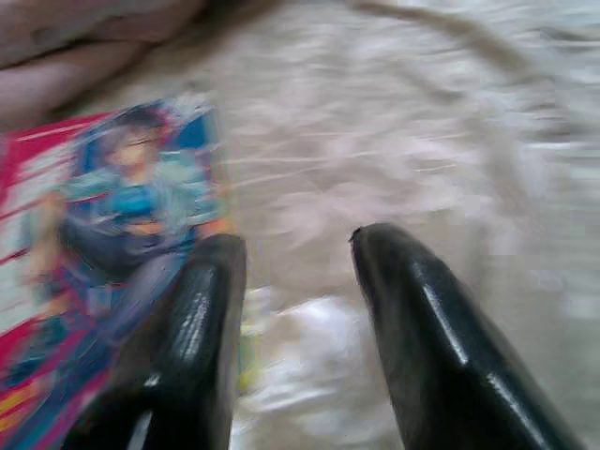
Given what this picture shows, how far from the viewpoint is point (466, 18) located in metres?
0.301

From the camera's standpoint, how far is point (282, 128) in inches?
10.27

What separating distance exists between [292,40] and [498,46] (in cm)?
16.1

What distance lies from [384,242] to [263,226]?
0.139 meters

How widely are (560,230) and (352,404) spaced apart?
14.5 cm

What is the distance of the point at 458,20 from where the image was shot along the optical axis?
0.986ft

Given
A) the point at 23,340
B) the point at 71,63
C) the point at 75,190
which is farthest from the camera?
the point at 71,63

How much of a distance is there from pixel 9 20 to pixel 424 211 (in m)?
0.322

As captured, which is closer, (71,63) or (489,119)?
(489,119)

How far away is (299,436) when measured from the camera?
153 millimetres

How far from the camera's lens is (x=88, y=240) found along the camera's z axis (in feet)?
0.702

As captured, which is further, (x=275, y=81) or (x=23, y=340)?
(x=275, y=81)

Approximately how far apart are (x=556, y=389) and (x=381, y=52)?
0.252 m

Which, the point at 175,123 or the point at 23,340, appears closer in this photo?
the point at 23,340

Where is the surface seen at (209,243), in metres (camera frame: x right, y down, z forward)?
(-0.020, 0.004, 0.082)

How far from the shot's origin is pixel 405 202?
22.0 centimetres

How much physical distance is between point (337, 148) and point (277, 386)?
0.152 metres

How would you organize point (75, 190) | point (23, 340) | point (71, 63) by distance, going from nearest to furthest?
point (23, 340) → point (75, 190) → point (71, 63)

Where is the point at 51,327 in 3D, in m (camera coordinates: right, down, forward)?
(-0.126, 0.053, 0.189)

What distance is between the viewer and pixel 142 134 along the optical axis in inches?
10.01

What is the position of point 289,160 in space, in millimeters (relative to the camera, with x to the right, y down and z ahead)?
(-6, -41, 245)

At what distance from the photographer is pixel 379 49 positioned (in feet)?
0.975

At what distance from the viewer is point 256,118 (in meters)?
0.268
